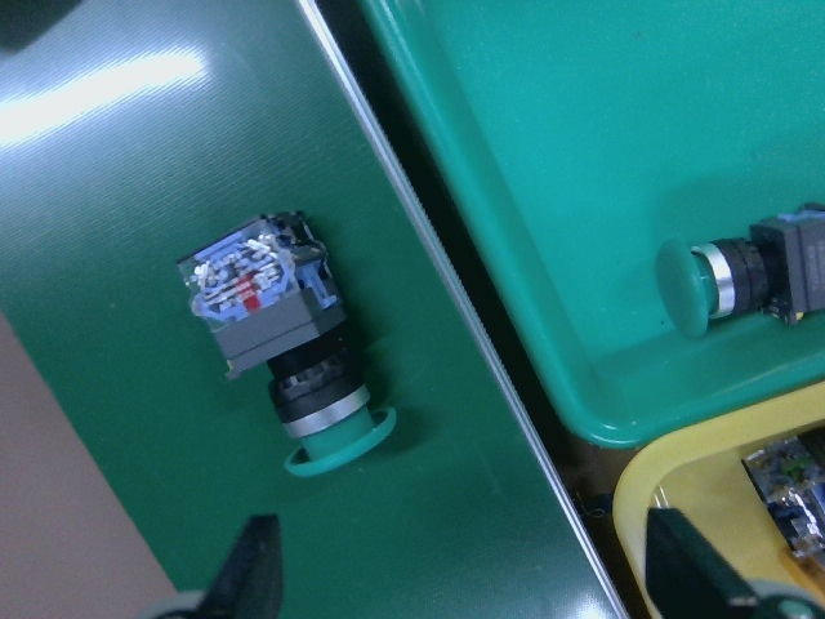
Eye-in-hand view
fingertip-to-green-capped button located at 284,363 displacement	left by 52 millimetres / up by 39 millimetres / forward by 26 millimetres
